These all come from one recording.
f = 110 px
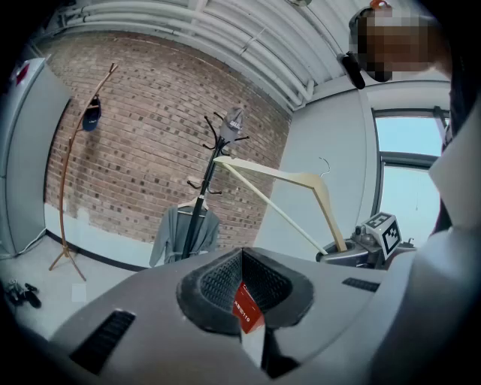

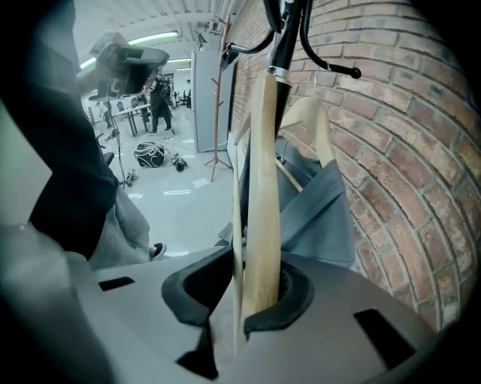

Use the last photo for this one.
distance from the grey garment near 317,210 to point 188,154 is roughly 78 in
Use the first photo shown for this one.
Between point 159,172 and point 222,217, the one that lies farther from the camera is point 222,217.
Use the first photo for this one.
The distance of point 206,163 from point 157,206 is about 24 in.
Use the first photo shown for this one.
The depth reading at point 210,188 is 45 in.
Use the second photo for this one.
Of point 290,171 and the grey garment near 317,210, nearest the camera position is the grey garment near 317,210.
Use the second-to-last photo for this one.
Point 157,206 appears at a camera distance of 35 in.
